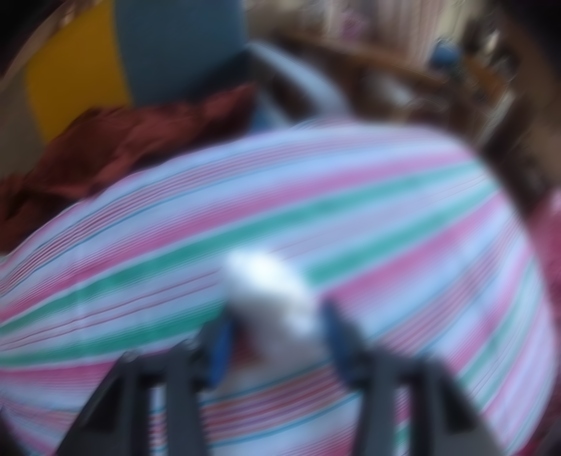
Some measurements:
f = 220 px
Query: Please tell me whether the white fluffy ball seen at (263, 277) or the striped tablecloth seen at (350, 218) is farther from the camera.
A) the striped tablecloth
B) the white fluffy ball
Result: A)
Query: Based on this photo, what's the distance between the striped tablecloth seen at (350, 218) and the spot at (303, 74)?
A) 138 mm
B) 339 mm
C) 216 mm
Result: B)
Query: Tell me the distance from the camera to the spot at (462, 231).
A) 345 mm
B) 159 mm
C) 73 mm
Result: B)
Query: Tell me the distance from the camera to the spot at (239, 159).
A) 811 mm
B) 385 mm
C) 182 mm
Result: C)
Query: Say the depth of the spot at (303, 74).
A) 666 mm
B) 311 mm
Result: B)
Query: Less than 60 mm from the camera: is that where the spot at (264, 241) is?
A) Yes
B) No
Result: B)
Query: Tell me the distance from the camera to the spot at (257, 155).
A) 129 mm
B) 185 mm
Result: B)
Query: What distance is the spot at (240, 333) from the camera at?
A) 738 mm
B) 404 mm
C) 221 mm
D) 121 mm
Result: D)
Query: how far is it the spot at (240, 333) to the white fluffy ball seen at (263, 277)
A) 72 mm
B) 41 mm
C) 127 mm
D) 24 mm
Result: B)
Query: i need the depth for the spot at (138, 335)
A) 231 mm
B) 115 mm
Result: B)
